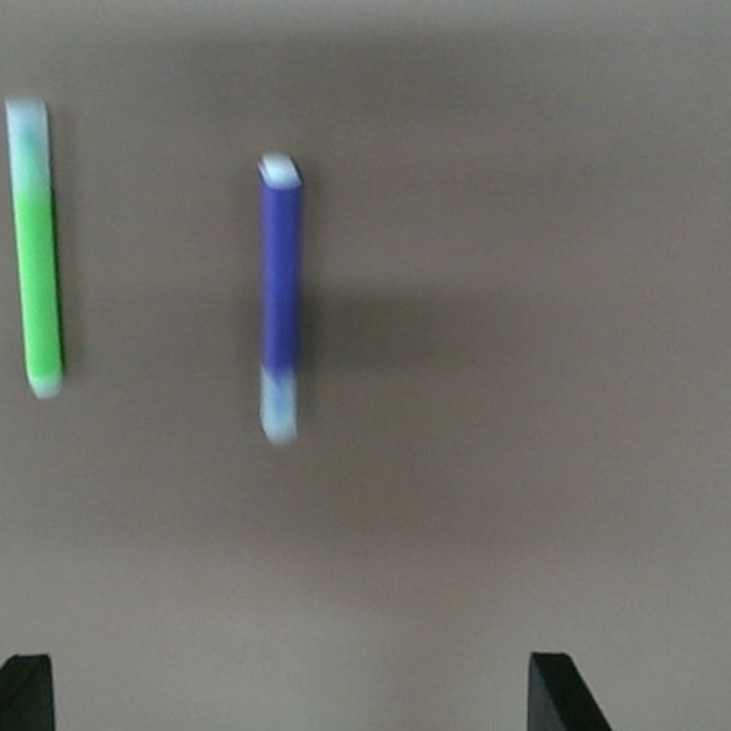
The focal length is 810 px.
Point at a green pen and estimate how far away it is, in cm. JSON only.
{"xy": [25, 115], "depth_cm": 32.6}
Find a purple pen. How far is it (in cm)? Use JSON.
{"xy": [279, 177], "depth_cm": 32.9}
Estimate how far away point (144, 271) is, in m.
0.36
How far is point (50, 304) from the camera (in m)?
0.37
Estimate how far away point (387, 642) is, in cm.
46.7
